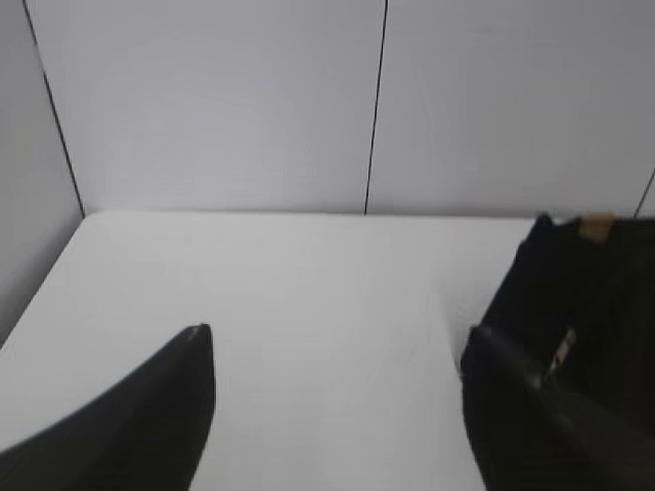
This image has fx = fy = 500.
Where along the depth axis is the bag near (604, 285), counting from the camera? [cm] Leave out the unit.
34.4
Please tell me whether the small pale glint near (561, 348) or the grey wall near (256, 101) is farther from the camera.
grey wall
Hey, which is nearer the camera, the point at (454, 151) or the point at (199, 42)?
point at (199, 42)
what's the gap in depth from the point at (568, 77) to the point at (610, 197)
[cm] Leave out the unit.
10.1
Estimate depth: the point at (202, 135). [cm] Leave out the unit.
64.0
